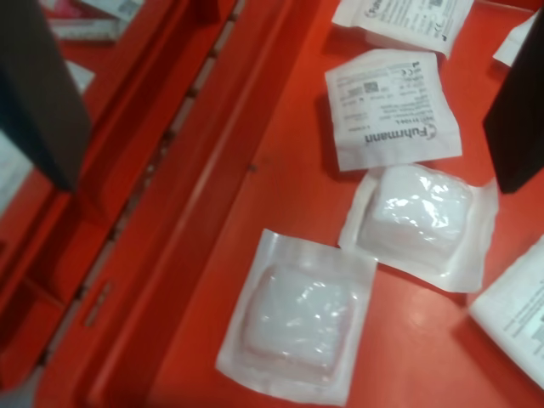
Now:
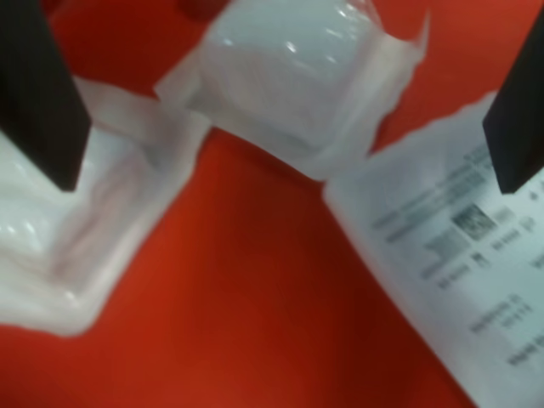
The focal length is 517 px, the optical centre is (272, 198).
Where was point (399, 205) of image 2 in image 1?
[513, 314]
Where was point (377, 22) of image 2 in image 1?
[465, 187]
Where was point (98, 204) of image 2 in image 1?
[347, 330]
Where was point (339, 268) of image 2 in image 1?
[474, 344]
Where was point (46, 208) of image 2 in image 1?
[326, 339]
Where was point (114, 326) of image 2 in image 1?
[361, 395]
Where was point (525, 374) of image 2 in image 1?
out of view
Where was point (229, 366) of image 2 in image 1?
out of view
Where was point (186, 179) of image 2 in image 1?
[371, 299]
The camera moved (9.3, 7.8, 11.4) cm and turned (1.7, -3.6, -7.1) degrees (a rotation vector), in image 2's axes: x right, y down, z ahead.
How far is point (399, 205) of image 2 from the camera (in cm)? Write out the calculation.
Same point in image 1: (513, 314)
Lens distortion: small
Without the rotation = (513, 314) rotated by (-1.7, 3.6, 7.1) degrees = (538, 366)
Parallax in y = 366 - 205 = 161 px
Pixels from centre = 366 - 198 = 168 px
Depth = (focal length · move down - pixels from centre · move ahead) / parallax = (517 · 7.8 - 168 · 11.4) / 161 = (4032.6 - 1915.2) / 161 = 2117.4 / 161 = 13.2 cm
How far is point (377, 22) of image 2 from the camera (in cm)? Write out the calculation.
Same point in image 1: (465, 187)
Lens distortion: small
Without the rotation = (465, 187) rotated by (-1.7, 3.6, 7.1) degrees = (502, 229)
Parallax in y = 229 - 22 = 207 px
Pixels from centre = 229 - 198 = 31 px
Depth = (focal length · move down - pixels from centre · move ahead) / parallax = (517 · 7.8 - 31 · 11.4) / 207 = (4032.6 - 353.4) / 207 = 3679.2 / 207 = 17.8 cm
